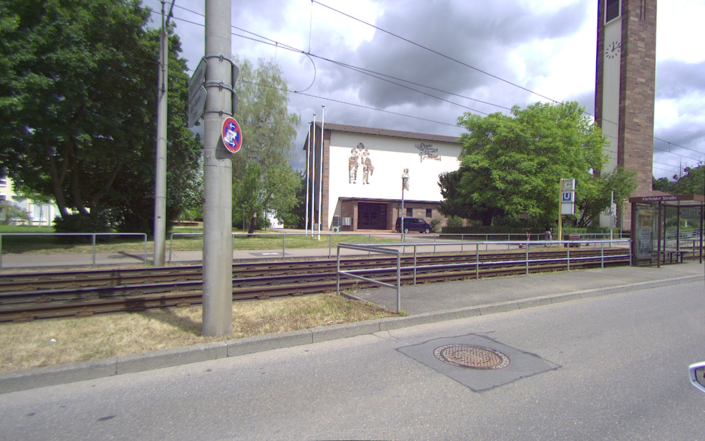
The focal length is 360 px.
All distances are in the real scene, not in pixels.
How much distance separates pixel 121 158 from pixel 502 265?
16.3m

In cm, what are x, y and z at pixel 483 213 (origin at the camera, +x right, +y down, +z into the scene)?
(1092, -80, 3090)

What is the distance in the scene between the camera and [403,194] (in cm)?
5658

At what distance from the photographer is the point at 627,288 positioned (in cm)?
838

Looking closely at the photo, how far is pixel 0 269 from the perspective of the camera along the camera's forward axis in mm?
9570

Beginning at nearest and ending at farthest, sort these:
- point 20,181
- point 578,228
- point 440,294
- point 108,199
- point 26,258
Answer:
point 440,294 → point 26,258 → point 20,181 → point 108,199 → point 578,228

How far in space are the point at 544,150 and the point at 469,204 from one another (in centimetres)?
718

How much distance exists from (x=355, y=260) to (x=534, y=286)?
757 cm

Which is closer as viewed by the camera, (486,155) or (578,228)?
(486,155)

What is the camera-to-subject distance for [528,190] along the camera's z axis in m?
25.8

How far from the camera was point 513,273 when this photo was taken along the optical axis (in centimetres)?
970

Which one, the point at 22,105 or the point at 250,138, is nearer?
the point at 22,105

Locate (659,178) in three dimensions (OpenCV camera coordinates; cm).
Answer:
(6058, -861, 7195)

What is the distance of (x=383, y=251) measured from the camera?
55.0 feet

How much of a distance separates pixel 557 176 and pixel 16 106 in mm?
28142

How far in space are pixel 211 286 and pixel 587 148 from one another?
35.5m

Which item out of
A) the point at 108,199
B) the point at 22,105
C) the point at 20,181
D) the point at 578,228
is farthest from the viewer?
the point at 578,228

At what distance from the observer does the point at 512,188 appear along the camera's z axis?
30.0 meters

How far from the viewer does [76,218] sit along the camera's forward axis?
15.5 m

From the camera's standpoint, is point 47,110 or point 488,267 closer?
point 488,267

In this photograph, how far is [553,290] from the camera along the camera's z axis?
7282 mm

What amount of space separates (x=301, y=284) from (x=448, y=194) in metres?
26.4

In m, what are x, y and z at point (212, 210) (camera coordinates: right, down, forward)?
(-19.10, -1.63, 48.54)
